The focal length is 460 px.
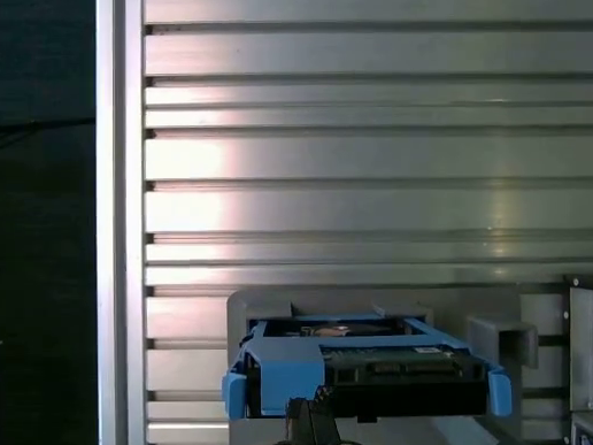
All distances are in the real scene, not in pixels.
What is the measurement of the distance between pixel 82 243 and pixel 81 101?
1.229 feet

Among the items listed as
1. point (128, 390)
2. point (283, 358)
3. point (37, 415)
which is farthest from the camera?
point (37, 415)

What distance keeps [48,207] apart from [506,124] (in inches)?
44.75

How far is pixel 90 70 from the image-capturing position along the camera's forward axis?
1.19 metres

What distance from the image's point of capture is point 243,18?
348 mm

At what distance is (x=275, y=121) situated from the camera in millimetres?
345

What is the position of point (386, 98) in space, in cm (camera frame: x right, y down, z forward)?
(6.8, -9.3, 34.8)

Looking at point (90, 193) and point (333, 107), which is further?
point (90, 193)

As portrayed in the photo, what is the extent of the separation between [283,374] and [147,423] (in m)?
0.21

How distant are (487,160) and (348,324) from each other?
0.547 ft

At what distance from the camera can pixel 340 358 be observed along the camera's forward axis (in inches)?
7.82

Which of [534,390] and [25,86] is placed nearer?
[534,390]

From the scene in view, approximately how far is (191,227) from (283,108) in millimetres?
113

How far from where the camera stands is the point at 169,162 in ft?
1.13

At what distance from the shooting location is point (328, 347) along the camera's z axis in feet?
0.71

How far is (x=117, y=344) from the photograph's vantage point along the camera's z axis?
336mm

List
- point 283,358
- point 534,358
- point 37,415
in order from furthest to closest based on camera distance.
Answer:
point 37,415
point 534,358
point 283,358

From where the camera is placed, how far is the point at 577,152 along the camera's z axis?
351 mm

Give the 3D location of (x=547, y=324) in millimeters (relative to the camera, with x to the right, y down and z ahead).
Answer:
(190, 77, 344)

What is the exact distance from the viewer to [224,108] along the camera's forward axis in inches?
13.60

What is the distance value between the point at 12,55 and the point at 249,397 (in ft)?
4.48

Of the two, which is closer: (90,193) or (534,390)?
(534,390)

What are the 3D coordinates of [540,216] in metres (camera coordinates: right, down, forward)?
(0.185, -0.004, 0.348)
